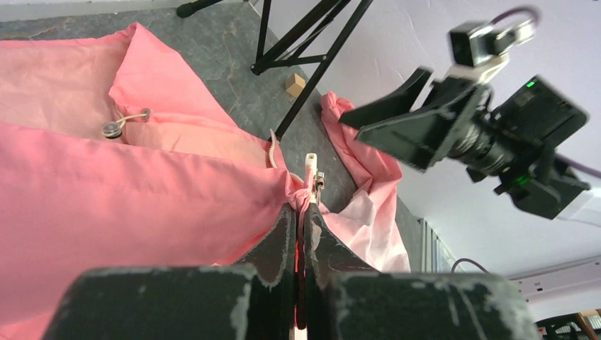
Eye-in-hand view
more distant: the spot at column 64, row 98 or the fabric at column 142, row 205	spot at column 64, row 98
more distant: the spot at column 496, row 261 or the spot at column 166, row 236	spot at column 496, row 261
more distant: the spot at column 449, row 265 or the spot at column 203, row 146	spot at column 449, row 265
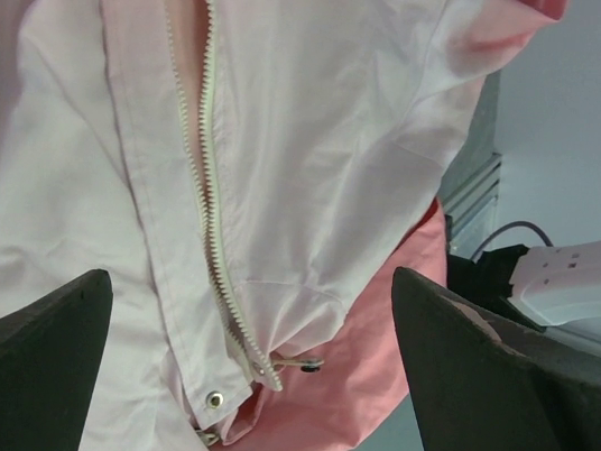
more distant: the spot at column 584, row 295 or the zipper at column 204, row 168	spot at column 584, row 295
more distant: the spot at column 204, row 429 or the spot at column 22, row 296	spot at column 204, row 429
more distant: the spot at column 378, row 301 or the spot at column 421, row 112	spot at column 421, row 112
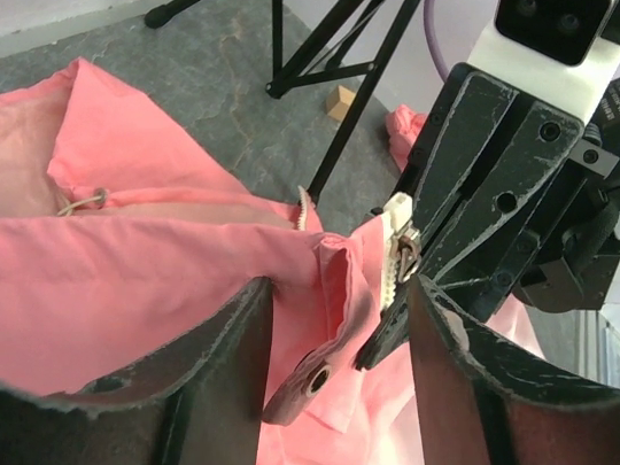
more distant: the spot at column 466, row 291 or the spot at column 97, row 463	spot at column 466, row 291
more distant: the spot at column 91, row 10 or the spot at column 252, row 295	spot at column 91, row 10
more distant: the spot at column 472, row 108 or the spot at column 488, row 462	spot at column 472, row 108
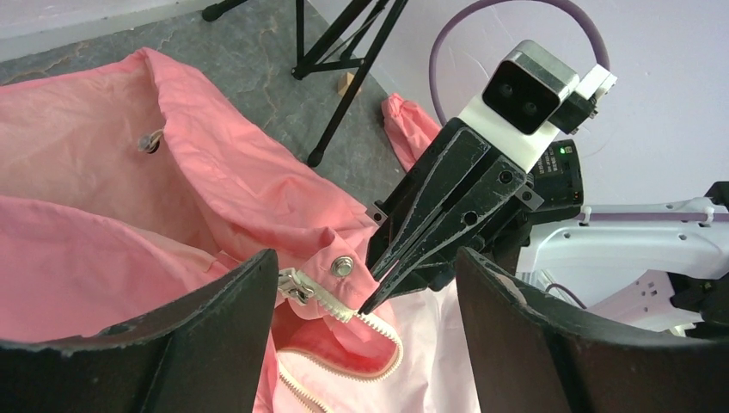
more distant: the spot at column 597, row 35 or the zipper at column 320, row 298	spot at column 597, row 35
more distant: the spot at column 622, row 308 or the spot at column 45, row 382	spot at column 622, row 308
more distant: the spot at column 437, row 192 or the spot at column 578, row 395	spot at column 437, row 192
